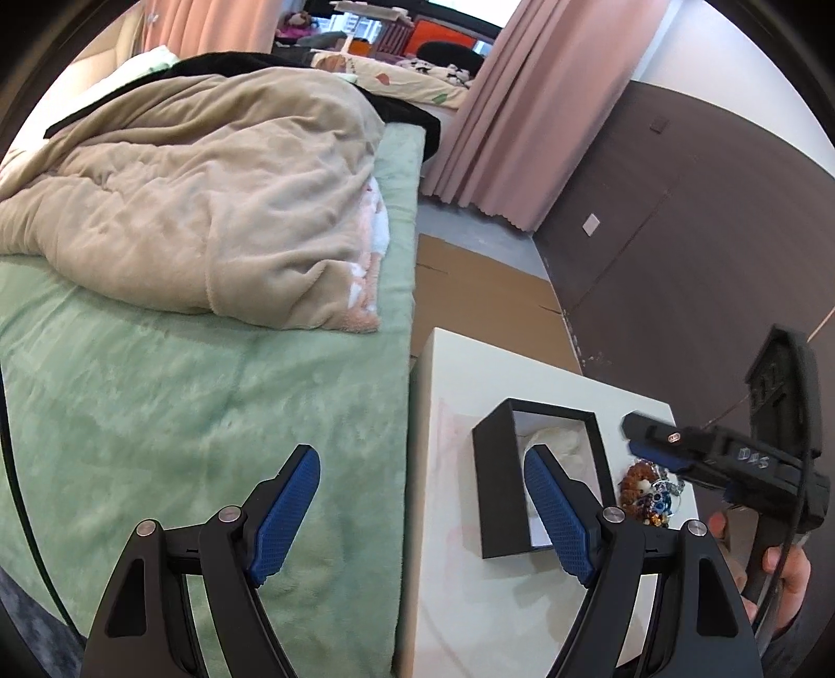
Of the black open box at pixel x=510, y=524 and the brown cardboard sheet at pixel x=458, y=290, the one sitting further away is the brown cardboard sheet.
